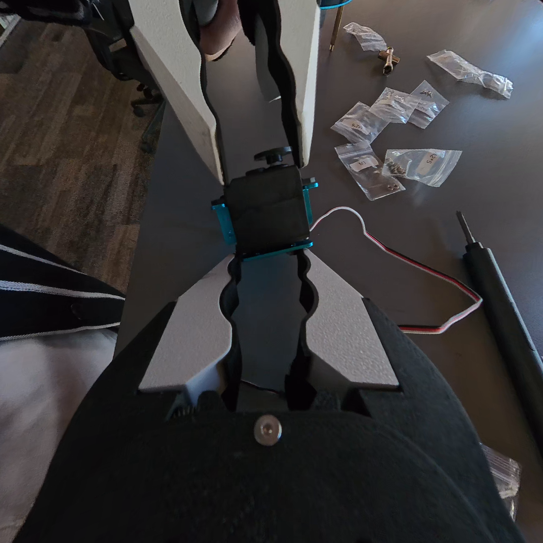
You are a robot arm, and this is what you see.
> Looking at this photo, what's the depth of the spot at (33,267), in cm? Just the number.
16.1
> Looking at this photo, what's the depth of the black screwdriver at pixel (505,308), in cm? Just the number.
15.2
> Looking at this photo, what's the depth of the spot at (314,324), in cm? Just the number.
8.2
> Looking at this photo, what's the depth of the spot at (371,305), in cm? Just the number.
9.0
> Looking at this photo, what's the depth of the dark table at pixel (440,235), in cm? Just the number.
18.9
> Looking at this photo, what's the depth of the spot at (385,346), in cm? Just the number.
7.3
